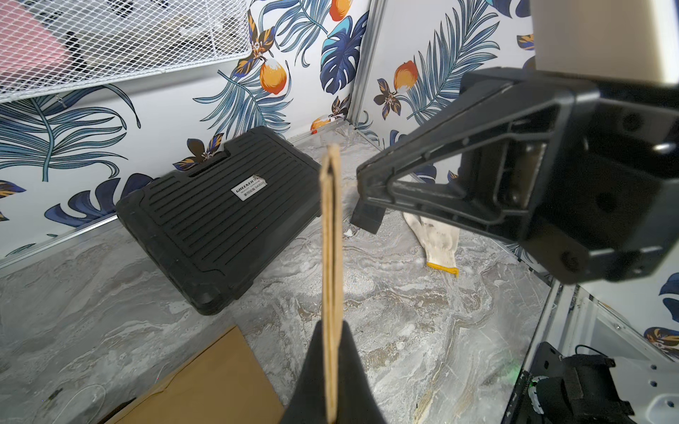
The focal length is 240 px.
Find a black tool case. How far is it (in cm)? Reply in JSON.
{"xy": [213, 237], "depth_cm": 41.6}
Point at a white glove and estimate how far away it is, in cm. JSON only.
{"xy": [439, 246], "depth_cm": 57.2}
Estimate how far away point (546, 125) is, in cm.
9.1
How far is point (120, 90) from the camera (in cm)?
40.3
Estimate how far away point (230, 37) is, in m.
0.351
